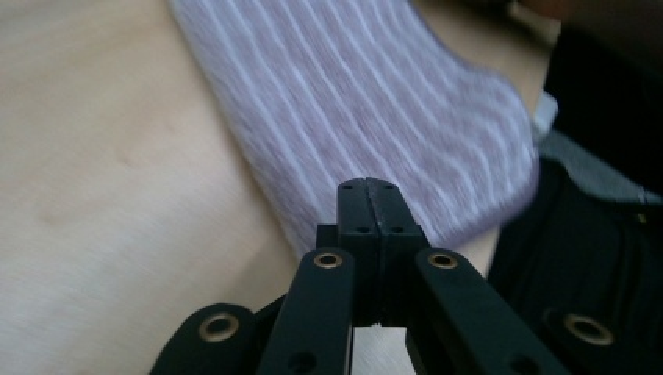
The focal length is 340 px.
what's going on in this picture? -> a closed black gripper is pointing at a soft purplish-grey striped cloth on a pale wooden surface, with some dark fabric off to the right.
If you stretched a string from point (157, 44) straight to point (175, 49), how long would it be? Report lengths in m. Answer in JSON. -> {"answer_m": 0.009}
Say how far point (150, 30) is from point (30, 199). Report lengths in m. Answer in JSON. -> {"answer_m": 0.102}
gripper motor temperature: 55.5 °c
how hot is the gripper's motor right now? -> the gripper's motor is at 55.5 °c.
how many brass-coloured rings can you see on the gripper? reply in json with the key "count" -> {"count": 4}
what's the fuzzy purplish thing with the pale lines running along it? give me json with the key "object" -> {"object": "cloth"}
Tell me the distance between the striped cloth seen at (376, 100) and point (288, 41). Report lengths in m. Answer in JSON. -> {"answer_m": 0.065}
